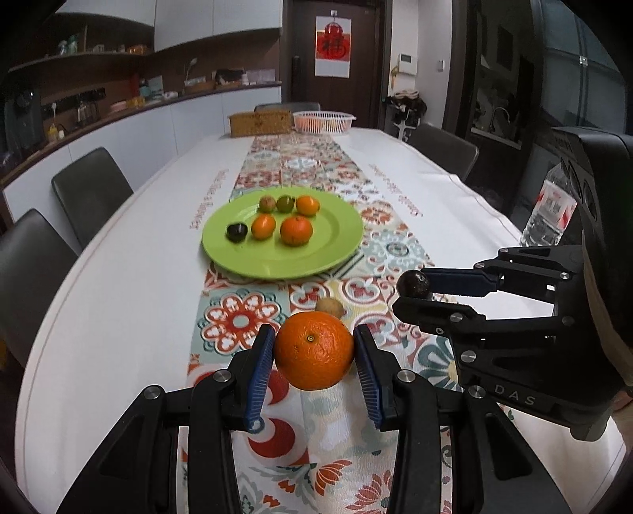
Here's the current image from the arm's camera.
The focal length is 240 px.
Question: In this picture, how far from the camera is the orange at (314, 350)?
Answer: 9.9 centimetres, roughly.

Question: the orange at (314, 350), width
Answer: Maybe 3.8 centimetres.

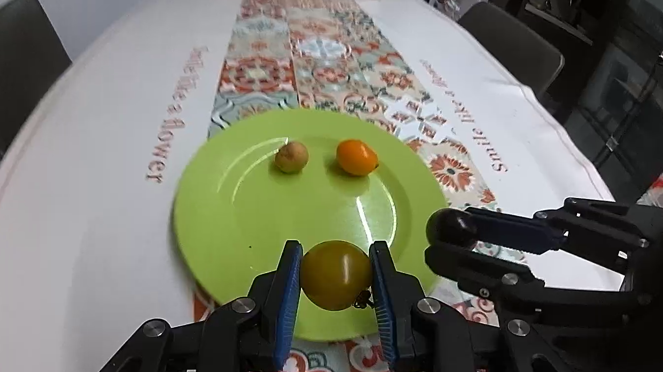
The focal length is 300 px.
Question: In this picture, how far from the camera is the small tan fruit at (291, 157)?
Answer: 25.2 centimetres, roughly.

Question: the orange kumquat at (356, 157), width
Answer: Maybe 3.7 centimetres.

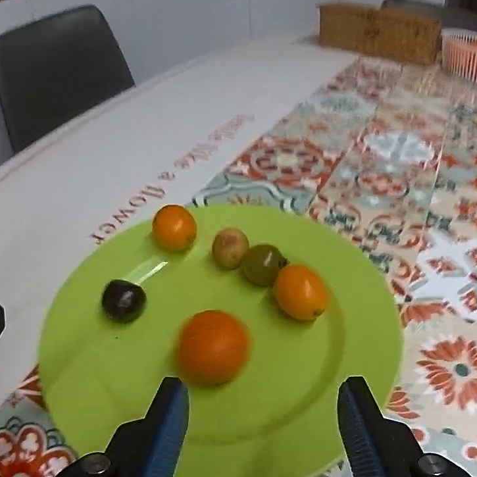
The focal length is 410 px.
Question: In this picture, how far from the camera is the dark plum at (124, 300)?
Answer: 24.2 centimetres, roughly.

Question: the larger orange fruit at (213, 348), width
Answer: Maybe 3.9 centimetres.

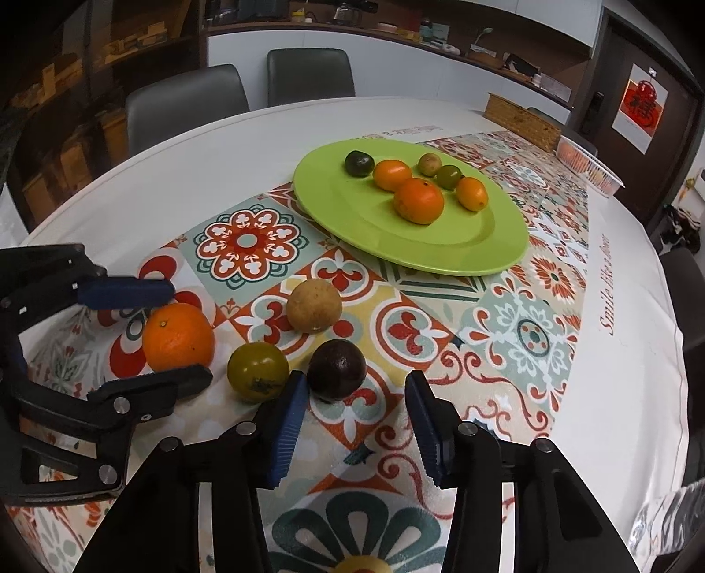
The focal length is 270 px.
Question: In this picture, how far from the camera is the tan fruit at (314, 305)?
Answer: 13.0 centimetres, roughly.

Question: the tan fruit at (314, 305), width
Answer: Maybe 2.9 centimetres.

